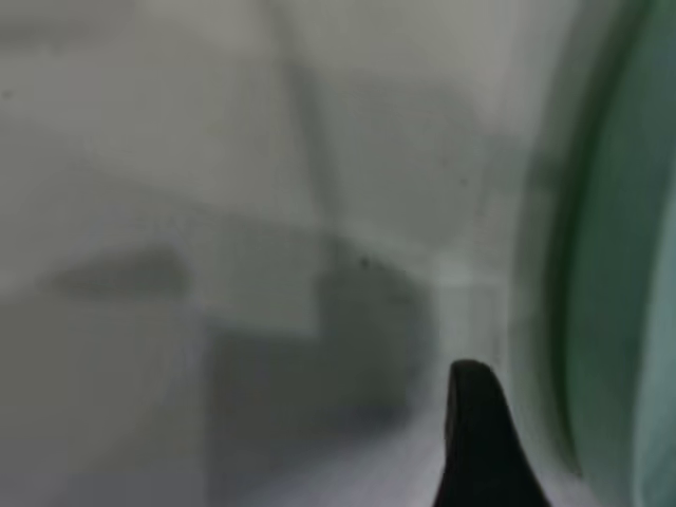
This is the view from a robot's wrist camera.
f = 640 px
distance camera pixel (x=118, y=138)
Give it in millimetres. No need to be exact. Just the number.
83
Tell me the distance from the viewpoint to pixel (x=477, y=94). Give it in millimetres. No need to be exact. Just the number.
127
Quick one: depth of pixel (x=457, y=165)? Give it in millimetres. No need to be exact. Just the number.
130
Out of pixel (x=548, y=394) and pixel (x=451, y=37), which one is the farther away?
pixel (x=548, y=394)
